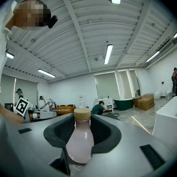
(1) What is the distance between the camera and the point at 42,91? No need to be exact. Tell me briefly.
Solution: Looking through the camera, the point at 42,91 is about 130in away.
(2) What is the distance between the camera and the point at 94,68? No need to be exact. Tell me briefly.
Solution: Looking through the camera, the point at 94,68 is about 140in away.
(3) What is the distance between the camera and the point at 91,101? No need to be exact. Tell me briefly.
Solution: Looking through the camera, the point at 91,101 is about 141in away.
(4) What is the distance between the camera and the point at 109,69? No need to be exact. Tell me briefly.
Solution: Looking through the camera, the point at 109,69 is about 148in away.
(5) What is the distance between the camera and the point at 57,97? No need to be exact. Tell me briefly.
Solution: Looking through the camera, the point at 57,97 is about 150in away.
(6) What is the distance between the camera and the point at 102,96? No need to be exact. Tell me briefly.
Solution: Looking through the camera, the point at 102,96 is about 142in away.
